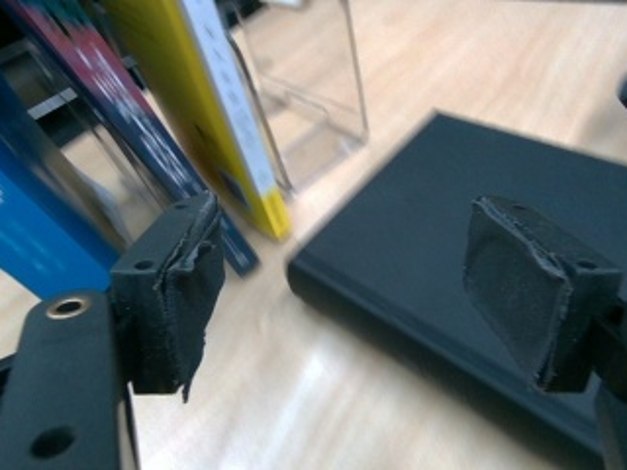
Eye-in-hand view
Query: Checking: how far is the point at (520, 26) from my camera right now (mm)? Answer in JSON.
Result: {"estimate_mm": 399}
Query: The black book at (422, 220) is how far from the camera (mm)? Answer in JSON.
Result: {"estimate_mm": 221}
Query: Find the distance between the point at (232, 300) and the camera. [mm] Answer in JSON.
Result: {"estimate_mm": 262}
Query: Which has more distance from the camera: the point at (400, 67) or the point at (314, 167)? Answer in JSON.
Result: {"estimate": "point at (400, 67)"}
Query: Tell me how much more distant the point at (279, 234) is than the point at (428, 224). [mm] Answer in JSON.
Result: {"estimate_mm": 57}
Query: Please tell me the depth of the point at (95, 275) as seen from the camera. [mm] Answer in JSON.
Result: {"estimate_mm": 200}
